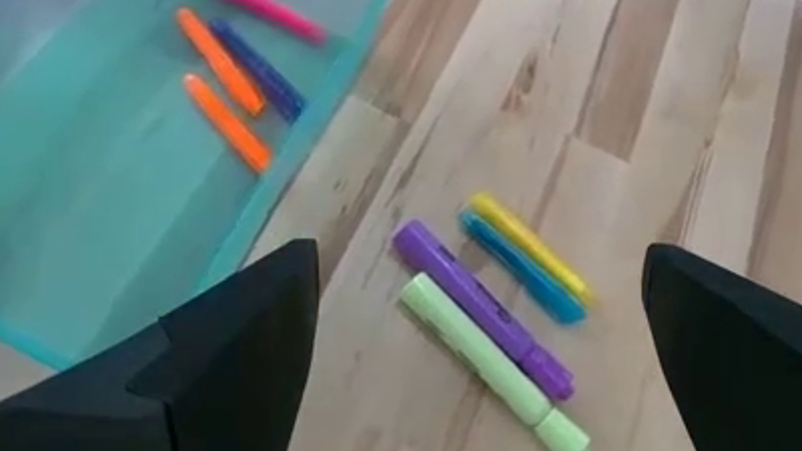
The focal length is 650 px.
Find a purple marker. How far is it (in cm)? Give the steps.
Position in the image: (424, 251)
Opposite edges: (400, 229), (569, 397)
Apparent size = sqrt((569 - 400)^2 + (397 - 229)^2) = 238 px
Physical size: about 12.1 cm
Depth = focal length * physical size / apparent size = 650 * 12.1 / 238 = 33.0 cm
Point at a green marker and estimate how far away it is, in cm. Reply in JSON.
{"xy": [566, 439], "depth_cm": 31.3}
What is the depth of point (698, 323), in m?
0.090
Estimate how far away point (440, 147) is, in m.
0.393
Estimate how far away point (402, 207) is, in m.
0.371
